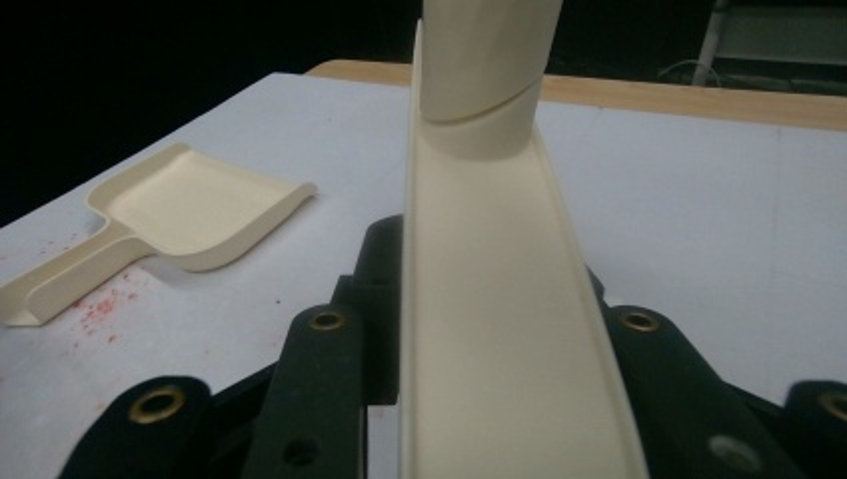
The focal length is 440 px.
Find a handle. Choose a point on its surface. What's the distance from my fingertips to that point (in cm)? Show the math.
Where the fingertips would meet: at (457, 264), depth ≈ 11.2 cm
Handle: at (44, 290), depth ≈ 25.7 cm
Ahead = object depth − fingertip depth = 25.7 − 11.2 = 14.5 cm
Right of the fingertips ≈ -23.5 cm
Down from the fingertips ≈ 2.4 cm
Distance = √(ahead² + right² + down²) = √(14.5² + (-23.5)² + 2.4²) = 27.7 cm
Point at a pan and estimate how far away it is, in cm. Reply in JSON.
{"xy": [188, 208], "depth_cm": 33.4}
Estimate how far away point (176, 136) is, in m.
0.439
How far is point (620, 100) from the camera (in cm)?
39.4
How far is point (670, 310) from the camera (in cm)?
20.5
